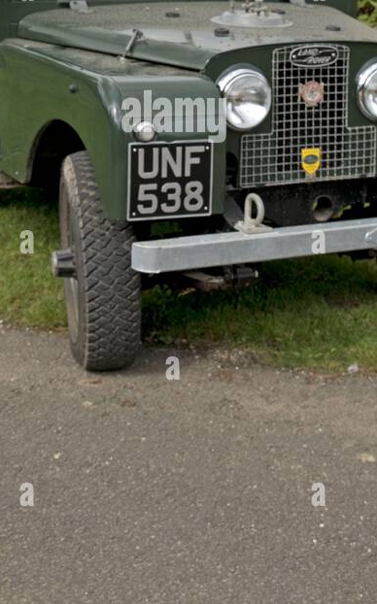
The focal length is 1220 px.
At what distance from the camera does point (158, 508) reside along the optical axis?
379cm

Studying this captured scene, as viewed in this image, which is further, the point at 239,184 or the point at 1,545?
the point at 239,184

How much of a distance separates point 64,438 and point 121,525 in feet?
2.20

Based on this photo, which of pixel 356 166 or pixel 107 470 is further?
pixel 356 166

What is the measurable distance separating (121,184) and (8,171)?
1.33 metres

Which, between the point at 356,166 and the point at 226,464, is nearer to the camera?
the point at 226,464

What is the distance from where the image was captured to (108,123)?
14.2 feet

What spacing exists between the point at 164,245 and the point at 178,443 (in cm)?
68

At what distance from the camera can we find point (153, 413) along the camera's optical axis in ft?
14.7

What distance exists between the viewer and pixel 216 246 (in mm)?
4359

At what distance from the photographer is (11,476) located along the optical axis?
401 centimetres

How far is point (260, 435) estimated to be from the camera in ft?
14.1

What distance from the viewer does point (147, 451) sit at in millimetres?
4180

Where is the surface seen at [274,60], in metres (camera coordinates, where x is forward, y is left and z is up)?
(4.59, -0.33, 0.91)

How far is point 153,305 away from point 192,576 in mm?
2331

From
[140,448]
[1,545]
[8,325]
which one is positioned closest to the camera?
[1,545]

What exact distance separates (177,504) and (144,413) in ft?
2.37

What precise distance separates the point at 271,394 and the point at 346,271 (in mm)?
1649

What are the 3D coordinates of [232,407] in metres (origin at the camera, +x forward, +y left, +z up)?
(4.53, -0.16, -0.38)

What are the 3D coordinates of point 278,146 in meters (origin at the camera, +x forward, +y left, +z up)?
(4.71, -0.35, 0.60)

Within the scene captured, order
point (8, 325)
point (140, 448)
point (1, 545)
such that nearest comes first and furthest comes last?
point (1, 545) < point (140, 448) < point (8, 325)

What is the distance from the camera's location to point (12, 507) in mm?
3800

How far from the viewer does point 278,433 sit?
4.30 m
